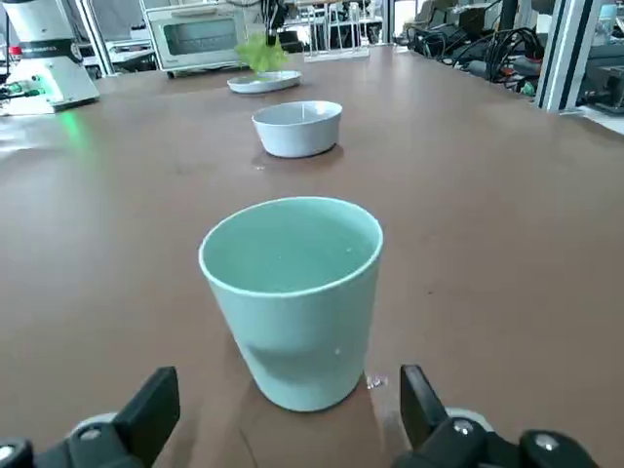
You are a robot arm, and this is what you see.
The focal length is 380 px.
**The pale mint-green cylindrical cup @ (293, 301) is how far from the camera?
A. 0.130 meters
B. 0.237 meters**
A

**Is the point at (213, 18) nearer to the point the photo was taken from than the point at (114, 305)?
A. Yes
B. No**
B

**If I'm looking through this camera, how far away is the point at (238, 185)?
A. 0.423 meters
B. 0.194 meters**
A

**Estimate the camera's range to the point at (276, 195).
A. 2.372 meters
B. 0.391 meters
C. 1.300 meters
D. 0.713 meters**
B

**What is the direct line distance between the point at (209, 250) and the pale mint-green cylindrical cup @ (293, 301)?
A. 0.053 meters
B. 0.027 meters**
A

